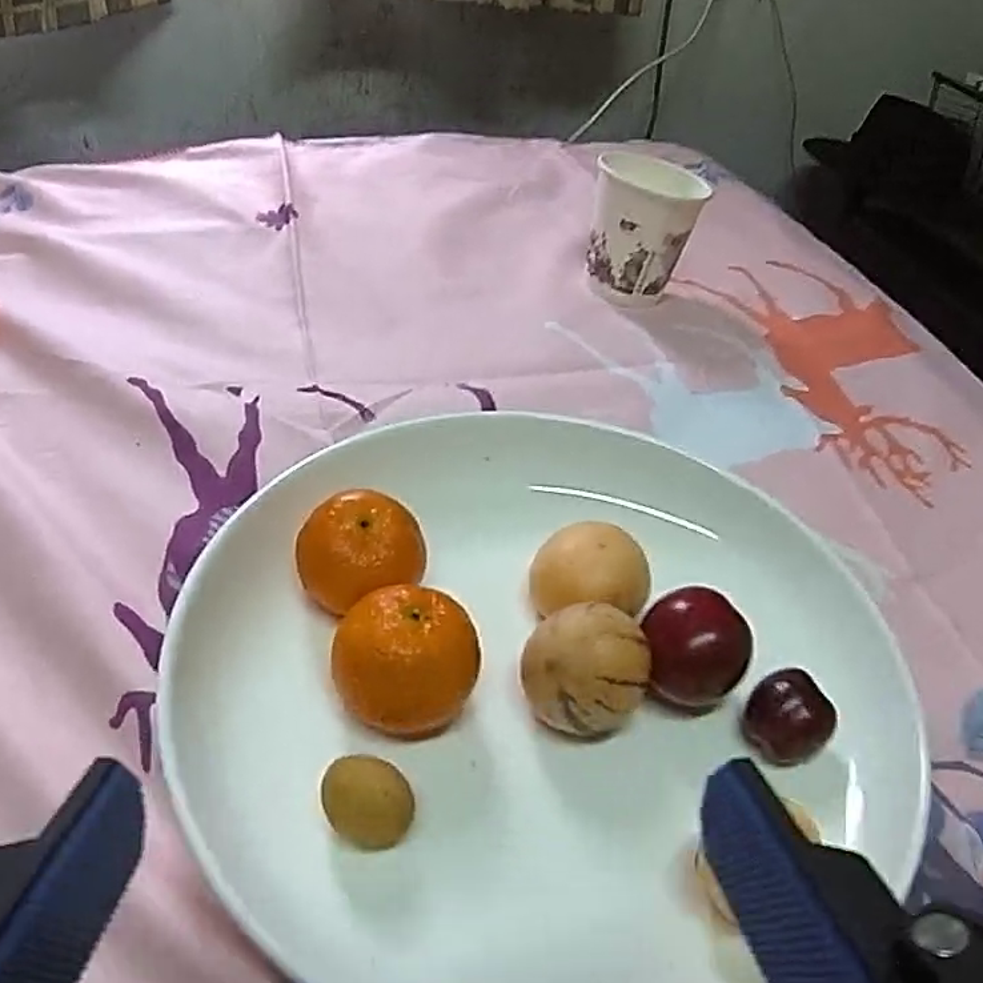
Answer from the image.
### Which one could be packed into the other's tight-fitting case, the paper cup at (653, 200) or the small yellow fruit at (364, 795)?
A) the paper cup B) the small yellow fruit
B) the small yellow fruit

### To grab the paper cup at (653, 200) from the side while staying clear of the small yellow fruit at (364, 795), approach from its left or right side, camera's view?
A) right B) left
A) right

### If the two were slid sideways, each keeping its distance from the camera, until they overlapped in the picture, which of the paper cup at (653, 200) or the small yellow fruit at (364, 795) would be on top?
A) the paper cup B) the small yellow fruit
B) the small yellow fruit

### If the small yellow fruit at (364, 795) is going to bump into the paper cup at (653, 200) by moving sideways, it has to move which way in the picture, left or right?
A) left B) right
B) right

